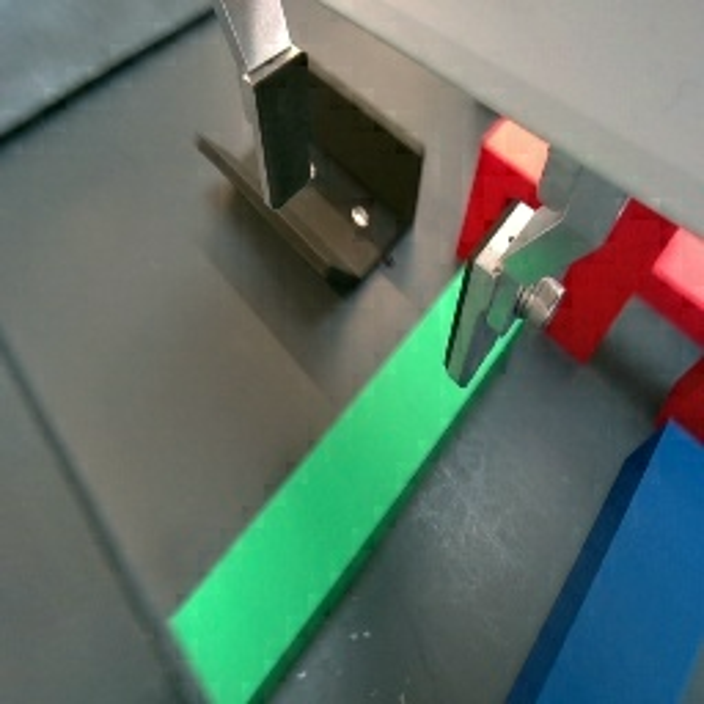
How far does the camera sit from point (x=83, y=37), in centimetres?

It's roughly 34.8 centimetres from the lens.

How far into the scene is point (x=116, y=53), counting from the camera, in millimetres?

It's about 361 millimetres away.

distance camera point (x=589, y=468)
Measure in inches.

Estimated at 8.9 inches.

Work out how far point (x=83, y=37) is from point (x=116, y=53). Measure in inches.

1.0 inches

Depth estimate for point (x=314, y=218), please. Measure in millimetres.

289 millimetres or so.

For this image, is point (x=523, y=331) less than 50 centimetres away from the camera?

yes

